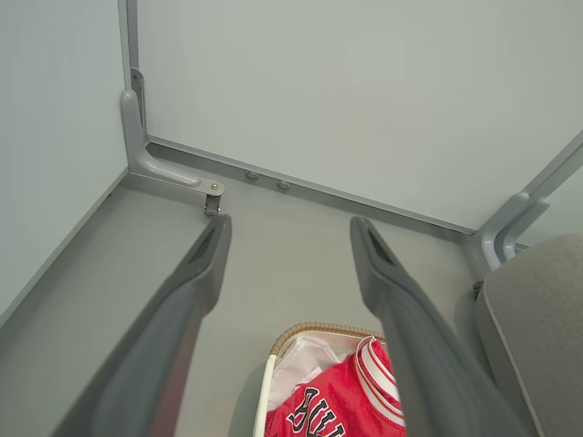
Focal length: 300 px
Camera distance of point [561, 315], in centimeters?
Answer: 47.7 centimeters
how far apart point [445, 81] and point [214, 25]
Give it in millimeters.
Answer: 492 millimeters
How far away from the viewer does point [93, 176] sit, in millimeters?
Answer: 546 millimeters
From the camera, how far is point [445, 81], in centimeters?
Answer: 62.8 centimeters
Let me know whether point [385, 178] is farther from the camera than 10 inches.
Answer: yes
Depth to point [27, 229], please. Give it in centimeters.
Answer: 39.7 centimeters
